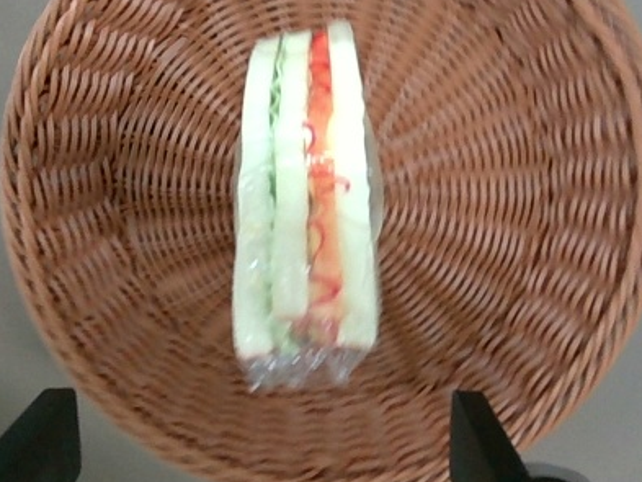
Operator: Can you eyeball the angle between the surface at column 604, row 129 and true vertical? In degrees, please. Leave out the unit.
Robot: 26
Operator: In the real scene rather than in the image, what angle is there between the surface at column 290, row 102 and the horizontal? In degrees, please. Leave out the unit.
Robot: 43
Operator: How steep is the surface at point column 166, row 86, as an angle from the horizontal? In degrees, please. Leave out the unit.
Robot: 2
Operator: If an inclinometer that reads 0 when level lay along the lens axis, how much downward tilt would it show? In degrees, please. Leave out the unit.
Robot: 76
